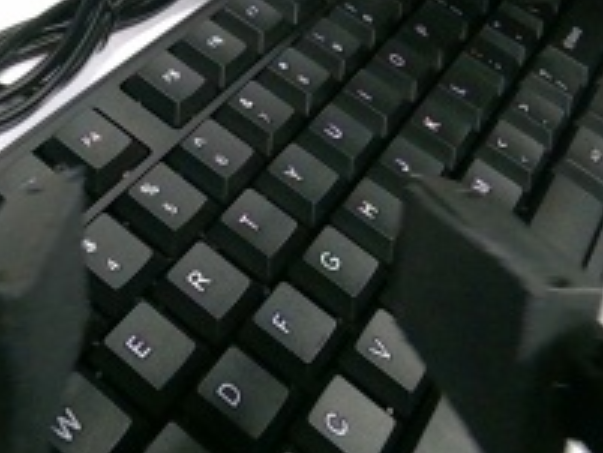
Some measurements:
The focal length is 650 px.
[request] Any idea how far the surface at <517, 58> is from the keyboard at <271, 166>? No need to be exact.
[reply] 4 inches.
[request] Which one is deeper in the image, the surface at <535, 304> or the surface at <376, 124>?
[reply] The surface at <376, 124>.
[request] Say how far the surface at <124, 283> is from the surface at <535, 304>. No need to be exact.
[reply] 3 inches.
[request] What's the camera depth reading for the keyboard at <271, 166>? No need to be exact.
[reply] 6 inches.
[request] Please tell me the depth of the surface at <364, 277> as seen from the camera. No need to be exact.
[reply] 6 inches.
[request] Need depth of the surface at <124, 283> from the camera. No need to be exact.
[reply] 5 inches.
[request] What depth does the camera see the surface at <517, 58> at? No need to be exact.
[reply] 8 inches.
